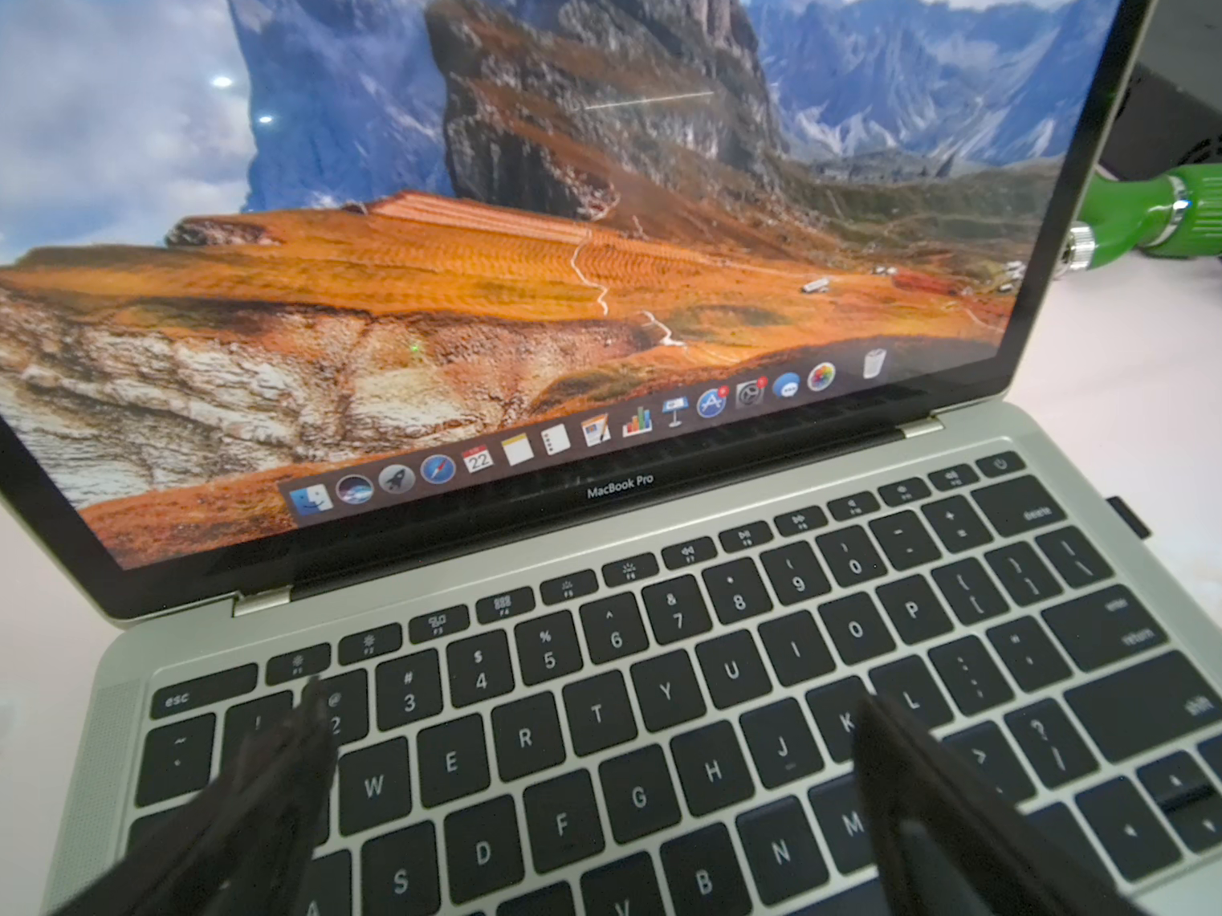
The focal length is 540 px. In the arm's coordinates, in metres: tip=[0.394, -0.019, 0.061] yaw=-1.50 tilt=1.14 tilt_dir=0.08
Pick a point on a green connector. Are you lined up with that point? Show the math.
Green connector: at (1185, 203)
Spot straight below the gripper: (597, 772)
Gap right in the image ≈ 0.266 m
Gap up in the image ≈ 0.202 m
Image right, in the arm's axes = (cos(yaw), sin(yaw)) = (cos(-1.50), sin(-1.50)) = (0.071, -0.997)
Image up, in the arm's axes = (-sin(yaw), cos(yaw)) = (0.997, 0.071)
Move = gap right · image right + gap up · image up = 0.266 · (0.071, -0.997) + 0.202 · (0.997, 0.071) = (0.220, -0.251) m
New position = tip + move = (0.394, -0.019) + (0.220, -0.251) = (0.614, -0.270) m
Distance to move = √(0.220² + (-0.251)²) = 0.334 m
Lined up (within 0.02 m)? 0.334 ≥ 0.02, so no
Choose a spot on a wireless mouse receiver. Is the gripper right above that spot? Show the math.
Wireless mouse receiver: at (1130, 515)
Spot straight below the gripper: (597, 772)
Gap right in the image ≈ 0.173 m
Gap up in the image ≈ 0.067 m
Image right, in the arm's axes = (cos(yaw), sin(yaw)) = (cos(-1.50), sin(-1.50)) = (0.071, -0.997)
Image up, in the arm's axes = (-sin(yaw), cos(yaw)) = (0.997, 0.071)
Move = gap right · image right + gap up · image up = 0.173 · (0.071, -0.997) + 0.067 · (0.997, 0.071) = (0.079, -0.168) m
New position = tip + move = (0.394, -0.019) + (0.079, -0.168) = (0.473, -0.187) m
Distance to move = √(0.079² + (-0.168)²) = 0.186 m
Lined up (within 0.02 m)? 0.186 ≥ 0.02, so no
